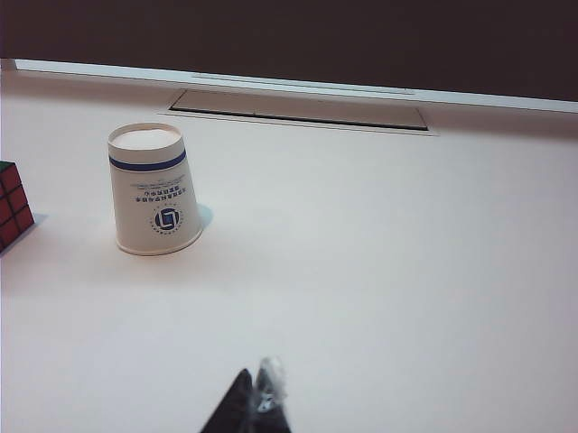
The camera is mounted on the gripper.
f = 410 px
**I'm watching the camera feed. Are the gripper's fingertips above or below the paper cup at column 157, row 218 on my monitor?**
Below

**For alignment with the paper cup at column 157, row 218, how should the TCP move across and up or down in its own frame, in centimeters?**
Left 10.0 cm, down 8.5 cm

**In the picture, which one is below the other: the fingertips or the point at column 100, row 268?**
The fingertips

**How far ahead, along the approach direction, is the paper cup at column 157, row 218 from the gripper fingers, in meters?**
0.203 m

